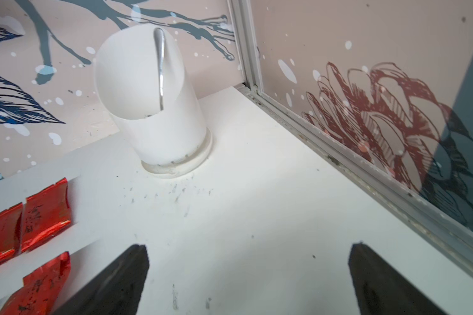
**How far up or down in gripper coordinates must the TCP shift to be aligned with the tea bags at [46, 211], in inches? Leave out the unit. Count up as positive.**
-5.4

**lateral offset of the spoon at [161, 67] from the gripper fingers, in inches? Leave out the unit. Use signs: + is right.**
-5.1

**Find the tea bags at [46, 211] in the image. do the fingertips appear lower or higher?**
lower

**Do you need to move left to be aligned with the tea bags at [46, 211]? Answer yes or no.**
yes

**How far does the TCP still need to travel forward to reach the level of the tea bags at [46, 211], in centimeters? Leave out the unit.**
15.6

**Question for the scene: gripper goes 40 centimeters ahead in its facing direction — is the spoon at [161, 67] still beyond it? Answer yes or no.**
no

